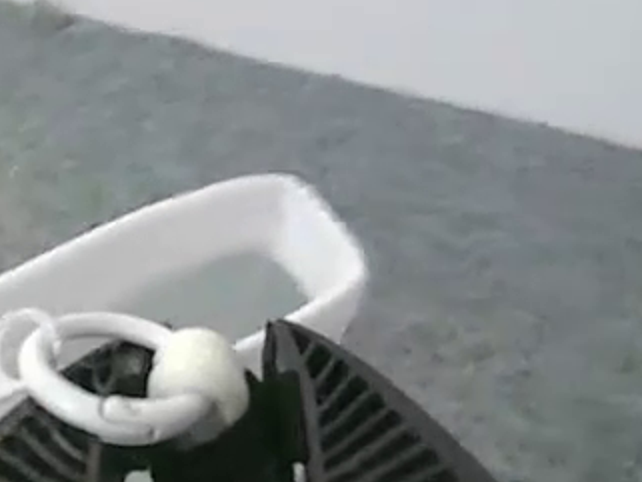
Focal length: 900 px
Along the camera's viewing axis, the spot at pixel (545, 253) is 441 mm out.
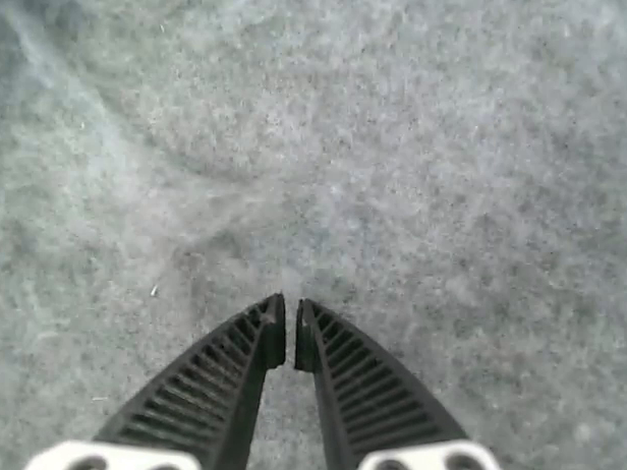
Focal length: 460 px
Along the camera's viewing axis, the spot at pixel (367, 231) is 141 mm out.
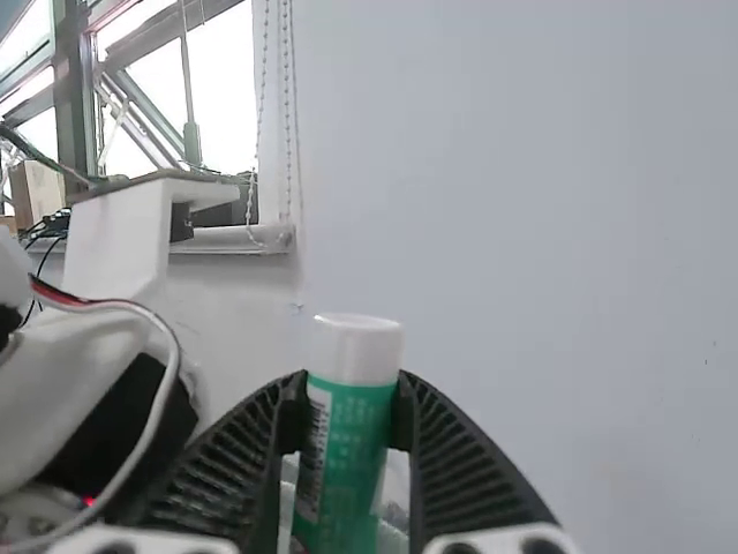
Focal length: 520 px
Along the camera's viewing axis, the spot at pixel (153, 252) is 152 mm out.
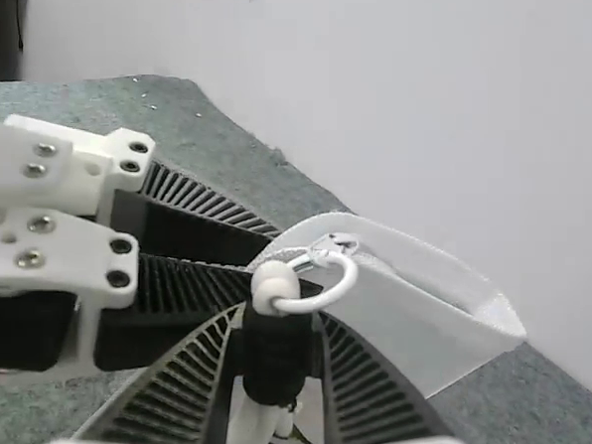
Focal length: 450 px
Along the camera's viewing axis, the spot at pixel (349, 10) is 556 mm out.
